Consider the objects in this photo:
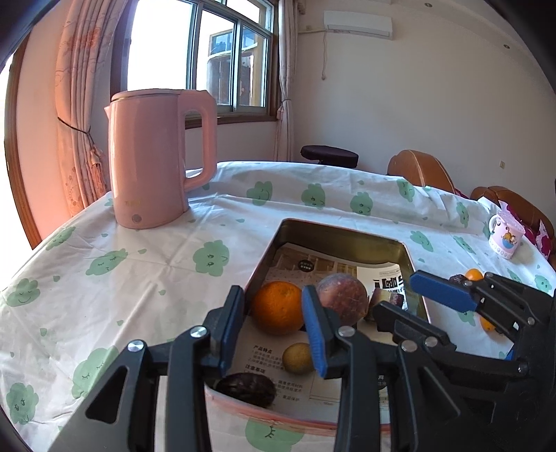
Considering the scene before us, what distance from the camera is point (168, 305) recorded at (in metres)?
0.180

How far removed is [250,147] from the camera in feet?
5.932

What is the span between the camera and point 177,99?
241 mm

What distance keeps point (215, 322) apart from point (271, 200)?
308 millimetres

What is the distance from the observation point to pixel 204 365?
0.062 meters

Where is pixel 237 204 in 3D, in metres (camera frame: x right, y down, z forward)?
(-0.058, -0.056, 0.348)

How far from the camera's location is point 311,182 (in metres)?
0.380

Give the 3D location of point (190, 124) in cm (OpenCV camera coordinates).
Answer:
(-50.7, -69.9, 111.4)

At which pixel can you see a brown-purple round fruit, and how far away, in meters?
[342, 303], 0.149 meters

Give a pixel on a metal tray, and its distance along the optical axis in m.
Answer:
(342, 234), 0.236 m

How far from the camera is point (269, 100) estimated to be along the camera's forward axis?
6.324 feet

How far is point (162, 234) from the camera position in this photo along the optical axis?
0.929 feet

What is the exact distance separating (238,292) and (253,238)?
180 mm

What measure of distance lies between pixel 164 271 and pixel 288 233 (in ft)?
0.498

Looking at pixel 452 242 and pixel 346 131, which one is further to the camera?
pixel 346 131

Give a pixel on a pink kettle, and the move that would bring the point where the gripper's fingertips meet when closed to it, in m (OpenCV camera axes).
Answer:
[156,160], offset (-0.170, -0.149, 0.136)

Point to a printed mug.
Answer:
(506, 236)

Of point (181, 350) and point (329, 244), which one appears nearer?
point (181, 350)

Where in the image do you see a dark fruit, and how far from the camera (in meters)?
[247, 389], 0.095 meters

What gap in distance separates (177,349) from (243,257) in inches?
7.52

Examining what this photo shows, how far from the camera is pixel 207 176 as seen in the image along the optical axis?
0.331 meters

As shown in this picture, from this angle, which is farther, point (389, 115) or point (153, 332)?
point (389, 115)
